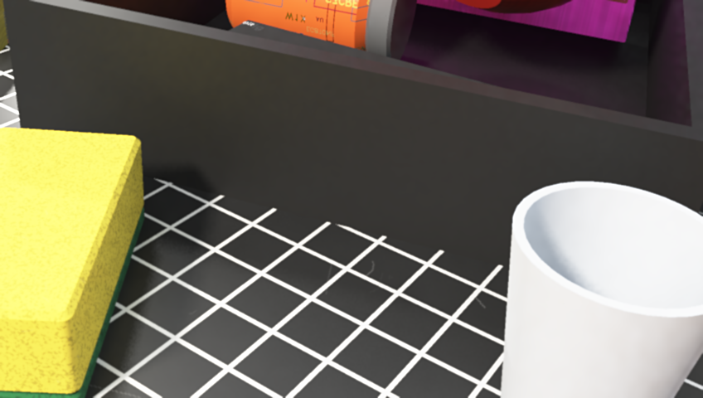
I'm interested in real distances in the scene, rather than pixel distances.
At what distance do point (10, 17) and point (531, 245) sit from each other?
250 mm

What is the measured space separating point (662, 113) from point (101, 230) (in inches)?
10.75

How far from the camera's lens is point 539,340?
242mm

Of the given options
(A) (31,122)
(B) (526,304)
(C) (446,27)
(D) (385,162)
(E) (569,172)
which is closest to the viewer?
(B) (526,304)

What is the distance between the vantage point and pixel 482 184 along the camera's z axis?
1.124 ft

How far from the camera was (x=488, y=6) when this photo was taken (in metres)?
0.451

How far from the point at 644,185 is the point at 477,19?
12.06 inches

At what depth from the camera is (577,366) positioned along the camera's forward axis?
236mm

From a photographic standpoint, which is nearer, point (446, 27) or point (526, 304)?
point (526, 304)

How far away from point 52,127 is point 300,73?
0.432ft

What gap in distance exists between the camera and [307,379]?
29.3cm

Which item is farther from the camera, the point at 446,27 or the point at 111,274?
the point at 446,27

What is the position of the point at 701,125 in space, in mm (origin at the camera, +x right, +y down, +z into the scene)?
(131, -27, 318)

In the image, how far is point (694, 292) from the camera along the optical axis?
259 mm

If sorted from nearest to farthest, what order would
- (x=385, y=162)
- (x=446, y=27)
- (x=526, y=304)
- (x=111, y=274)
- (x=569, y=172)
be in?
1. (x=526, y=304)
2. (x=111, y=274)
3. (x=569, y=172)
4. (x=385, y=162)
5. (x=446, y=27)

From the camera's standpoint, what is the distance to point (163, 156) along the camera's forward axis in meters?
0.385

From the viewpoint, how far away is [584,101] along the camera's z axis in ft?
1.641

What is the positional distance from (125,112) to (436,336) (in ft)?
0.563

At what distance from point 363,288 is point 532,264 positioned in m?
0.117

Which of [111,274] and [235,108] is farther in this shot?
[235,108]

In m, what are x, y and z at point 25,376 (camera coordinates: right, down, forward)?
(-0.101, 0.055, 0.263)

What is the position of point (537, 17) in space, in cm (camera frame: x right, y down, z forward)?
(11.9, -11.6, 54.4)

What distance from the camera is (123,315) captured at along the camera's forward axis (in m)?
0.312
